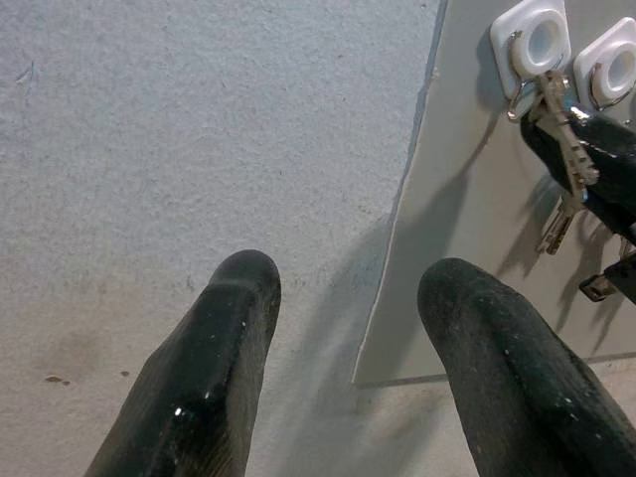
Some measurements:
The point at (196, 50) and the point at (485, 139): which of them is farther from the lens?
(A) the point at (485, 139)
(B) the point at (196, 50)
A
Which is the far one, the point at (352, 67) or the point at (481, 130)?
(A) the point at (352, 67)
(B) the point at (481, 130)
B
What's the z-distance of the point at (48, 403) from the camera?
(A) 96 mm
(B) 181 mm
B
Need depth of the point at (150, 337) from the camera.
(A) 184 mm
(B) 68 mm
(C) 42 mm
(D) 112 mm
A
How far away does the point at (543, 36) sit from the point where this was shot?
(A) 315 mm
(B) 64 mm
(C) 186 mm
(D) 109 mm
C
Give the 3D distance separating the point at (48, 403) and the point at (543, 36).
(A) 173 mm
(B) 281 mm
B
